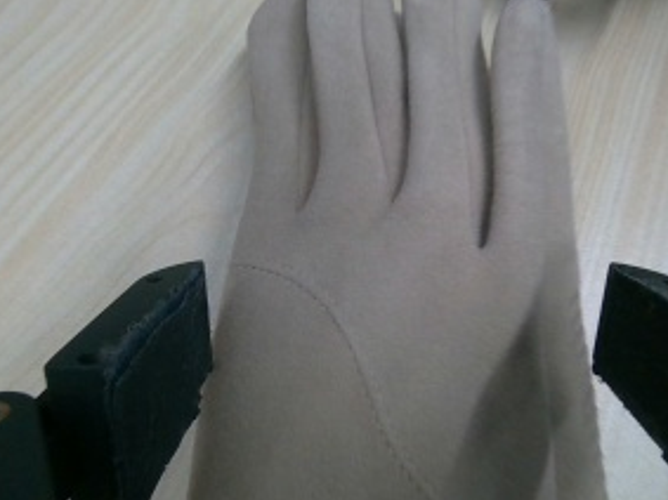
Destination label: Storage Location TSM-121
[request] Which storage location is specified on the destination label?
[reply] Storage location TSM-121
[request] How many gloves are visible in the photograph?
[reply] There is one glove visible.
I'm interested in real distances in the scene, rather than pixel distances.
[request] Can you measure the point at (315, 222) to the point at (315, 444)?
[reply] 0.055 metres
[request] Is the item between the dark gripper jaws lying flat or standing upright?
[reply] It is lying flat on the surface.
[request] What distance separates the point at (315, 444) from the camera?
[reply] 0.096 metres
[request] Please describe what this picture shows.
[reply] The picture shows a greyish-beige glove with a curved line of stitching lying on a pale wood-grain surface, with dark gripper jaws on either side.
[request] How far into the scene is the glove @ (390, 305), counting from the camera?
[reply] 0.112 metres
